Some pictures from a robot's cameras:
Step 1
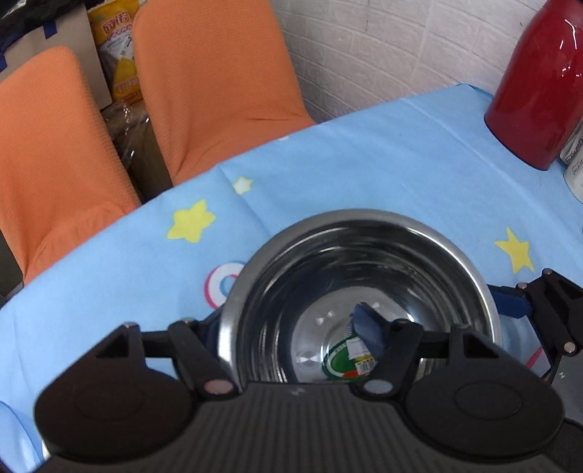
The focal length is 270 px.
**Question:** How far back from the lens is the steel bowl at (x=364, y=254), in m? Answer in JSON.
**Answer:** {"estimate_m": 0.154}

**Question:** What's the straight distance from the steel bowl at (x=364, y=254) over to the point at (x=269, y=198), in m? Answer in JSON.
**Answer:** {"estimate_m": 0.091}

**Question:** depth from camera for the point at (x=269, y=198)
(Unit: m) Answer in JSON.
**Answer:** {"estimate_m": 0.206}

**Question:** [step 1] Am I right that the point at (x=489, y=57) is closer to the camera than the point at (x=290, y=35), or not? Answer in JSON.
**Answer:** {"estimate": true}

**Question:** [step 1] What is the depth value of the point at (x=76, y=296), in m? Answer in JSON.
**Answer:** {"estimate_m": 0.153}

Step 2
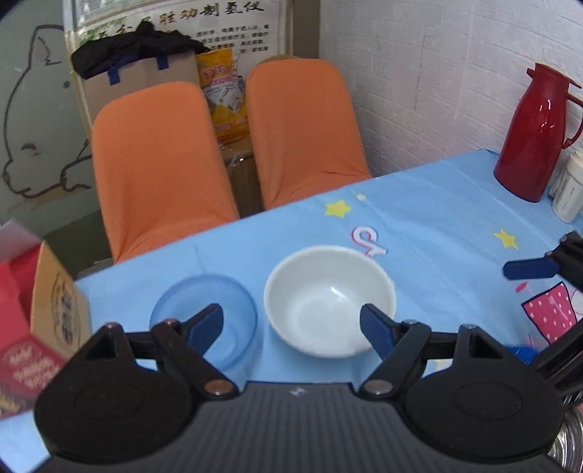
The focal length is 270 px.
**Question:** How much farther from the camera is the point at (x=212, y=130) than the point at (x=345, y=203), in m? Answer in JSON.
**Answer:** {"estimate_m": 0.244}

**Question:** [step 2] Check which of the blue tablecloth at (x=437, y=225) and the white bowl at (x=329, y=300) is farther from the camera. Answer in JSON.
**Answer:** {"estimate": "blue tablecloth"}

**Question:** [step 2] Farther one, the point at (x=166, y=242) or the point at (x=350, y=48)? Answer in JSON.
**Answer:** {"estimate": "point at (x=350, y=48)"}

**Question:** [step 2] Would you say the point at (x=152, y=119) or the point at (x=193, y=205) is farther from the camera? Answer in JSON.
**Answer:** {"estimate": "point at (x=193, y=205)"}

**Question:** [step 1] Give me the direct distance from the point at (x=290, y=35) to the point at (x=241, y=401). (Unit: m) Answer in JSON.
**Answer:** {"estimate_m": 0.961}

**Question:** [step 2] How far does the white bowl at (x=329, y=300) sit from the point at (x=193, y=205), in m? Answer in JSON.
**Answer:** {"estimate_m": 0.554}

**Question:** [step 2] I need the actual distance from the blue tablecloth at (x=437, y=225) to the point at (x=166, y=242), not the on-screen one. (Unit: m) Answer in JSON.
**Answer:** {"estimate_m": 0.649}

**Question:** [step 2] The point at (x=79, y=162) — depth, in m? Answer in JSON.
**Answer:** {"estimate_m": 0.888}

